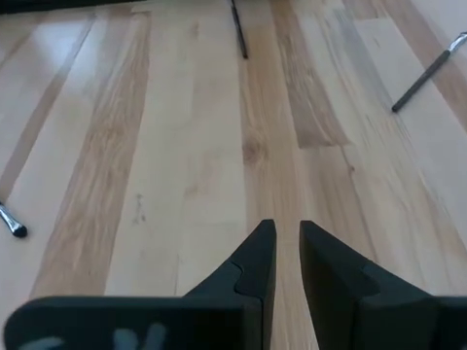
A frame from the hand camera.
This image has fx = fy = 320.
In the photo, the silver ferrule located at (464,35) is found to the right of the gripper.
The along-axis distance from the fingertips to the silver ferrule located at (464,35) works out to 0.253 metres.
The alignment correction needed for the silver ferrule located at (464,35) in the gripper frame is 0.200 metres to the right and 0.078 metres up.
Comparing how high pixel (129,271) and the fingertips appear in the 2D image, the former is lower.
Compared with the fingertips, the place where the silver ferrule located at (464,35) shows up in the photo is higher.
